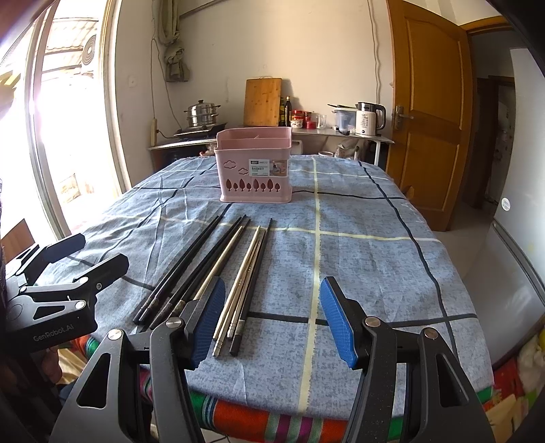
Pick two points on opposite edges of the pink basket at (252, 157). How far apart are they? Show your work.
True span ≈ 13.7 cm
Opposite edges: (217, 165), (289, 165)
Span in the image = 289 - 217 = 72 px
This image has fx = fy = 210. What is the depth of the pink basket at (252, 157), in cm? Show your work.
Distance from the camera = focal length * true span / span in the image = 210 * 13.7 / 72 = 40.0 cm
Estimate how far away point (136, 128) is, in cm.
122.9
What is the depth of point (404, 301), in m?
0.190
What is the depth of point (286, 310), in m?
0.200
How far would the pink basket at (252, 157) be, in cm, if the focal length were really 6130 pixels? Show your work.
Distance from the camera = focal length * true span / span in the image = 6130 * 13.7 / 72 = 1166.4 cm
